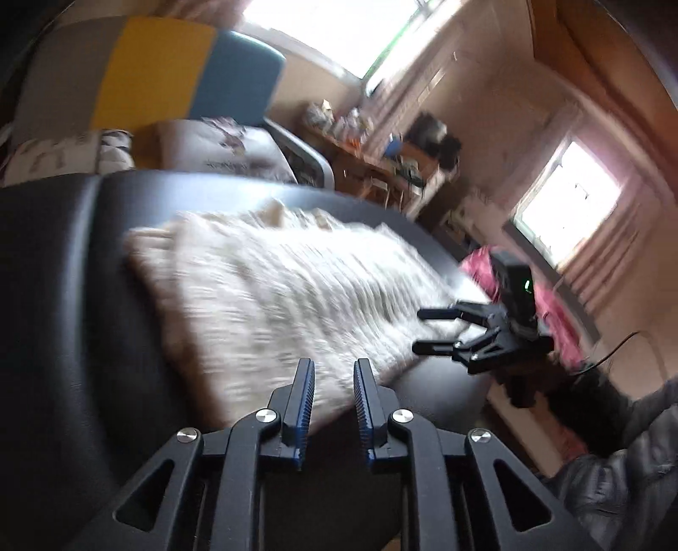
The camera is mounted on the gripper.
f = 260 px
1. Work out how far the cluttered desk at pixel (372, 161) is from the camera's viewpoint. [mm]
~1297 mm.
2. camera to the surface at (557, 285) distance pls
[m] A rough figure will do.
~2.05 m.
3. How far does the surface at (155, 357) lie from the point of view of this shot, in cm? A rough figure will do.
~15 cm.
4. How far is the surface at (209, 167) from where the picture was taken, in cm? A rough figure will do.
~68 cm.
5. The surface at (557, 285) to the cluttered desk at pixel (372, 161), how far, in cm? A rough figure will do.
~240 cm.
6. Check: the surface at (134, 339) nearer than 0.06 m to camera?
No.
